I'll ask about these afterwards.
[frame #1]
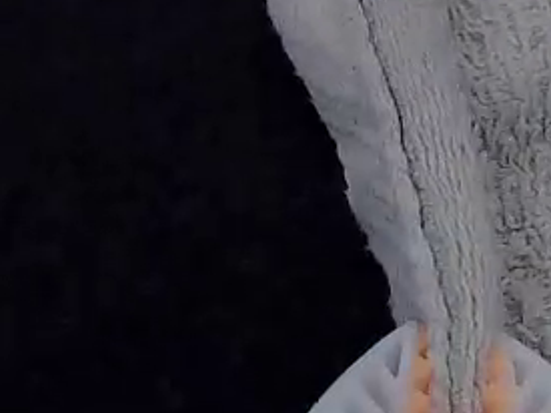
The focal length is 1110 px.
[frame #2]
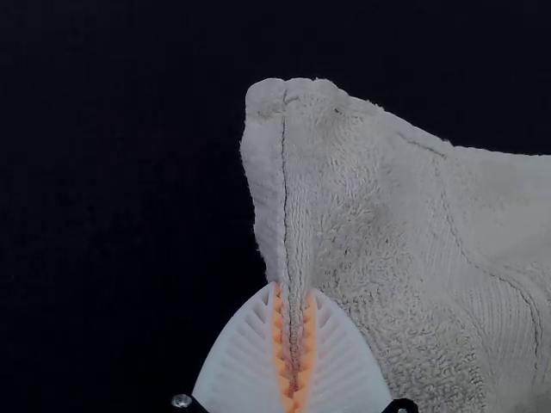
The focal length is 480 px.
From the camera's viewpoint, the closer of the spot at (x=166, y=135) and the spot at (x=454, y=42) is the spot at (x=166, y=135).
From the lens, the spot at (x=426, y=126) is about 22.0 centimeters away.
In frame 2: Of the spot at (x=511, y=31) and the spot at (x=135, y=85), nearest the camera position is the spot at (x=135, y=85).
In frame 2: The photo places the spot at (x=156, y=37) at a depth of 22.8 centimeters.
